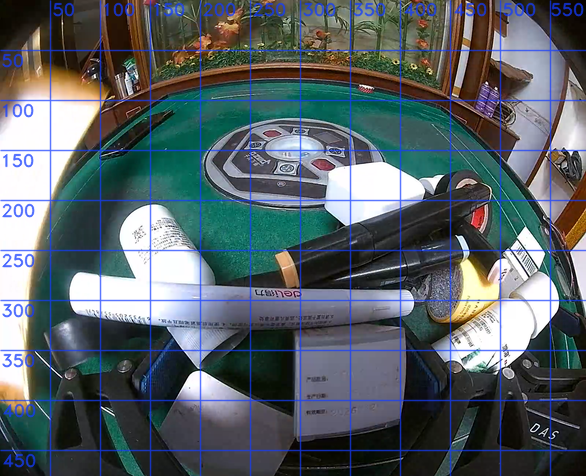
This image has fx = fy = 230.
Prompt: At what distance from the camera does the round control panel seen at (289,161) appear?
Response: About 8.0 inches

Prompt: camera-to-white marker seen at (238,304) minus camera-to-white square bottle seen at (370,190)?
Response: About -1.1 inches

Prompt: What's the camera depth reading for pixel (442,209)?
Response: About 3.5 inches

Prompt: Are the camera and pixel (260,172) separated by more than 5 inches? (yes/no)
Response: Yes

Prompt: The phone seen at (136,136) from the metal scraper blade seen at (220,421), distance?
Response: About 15.5 inches

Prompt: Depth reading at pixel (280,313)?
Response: About 2.9 inches

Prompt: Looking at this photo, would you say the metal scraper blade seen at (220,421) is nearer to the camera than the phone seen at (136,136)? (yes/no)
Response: Yes

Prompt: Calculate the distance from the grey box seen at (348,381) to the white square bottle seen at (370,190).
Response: About 3.2 inches

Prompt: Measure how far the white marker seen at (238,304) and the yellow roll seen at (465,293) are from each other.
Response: About 4.0 inches

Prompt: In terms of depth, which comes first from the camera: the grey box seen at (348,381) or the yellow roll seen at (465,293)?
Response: The grey box

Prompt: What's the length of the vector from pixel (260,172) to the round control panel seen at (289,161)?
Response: About 1.3 inches

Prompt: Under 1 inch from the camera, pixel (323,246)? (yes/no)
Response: No

